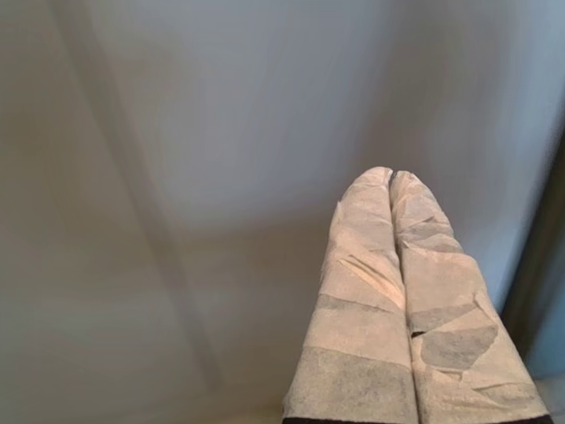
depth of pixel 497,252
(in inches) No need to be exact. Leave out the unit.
30
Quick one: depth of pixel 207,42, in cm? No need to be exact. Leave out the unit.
55
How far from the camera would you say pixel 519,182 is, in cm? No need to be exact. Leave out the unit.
65
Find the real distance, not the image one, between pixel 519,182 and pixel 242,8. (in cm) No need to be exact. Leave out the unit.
41
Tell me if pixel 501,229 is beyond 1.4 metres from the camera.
No
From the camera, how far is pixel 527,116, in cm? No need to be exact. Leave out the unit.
58
